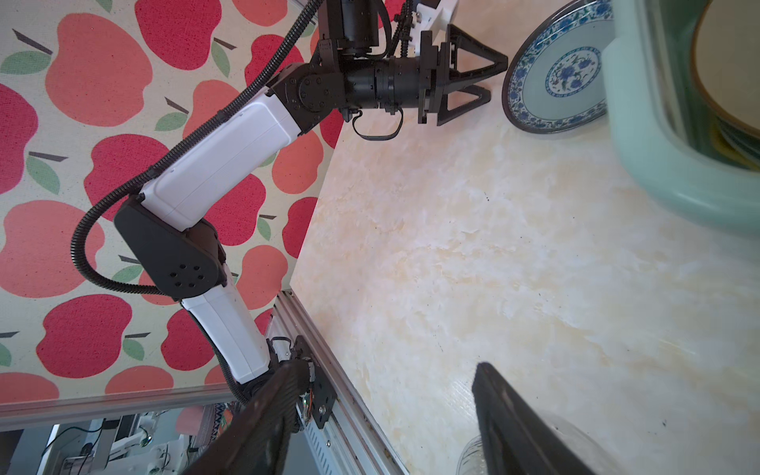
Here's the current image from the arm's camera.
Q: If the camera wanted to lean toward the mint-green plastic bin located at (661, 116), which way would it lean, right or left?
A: right
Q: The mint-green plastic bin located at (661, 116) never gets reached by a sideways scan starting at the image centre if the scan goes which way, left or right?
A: left
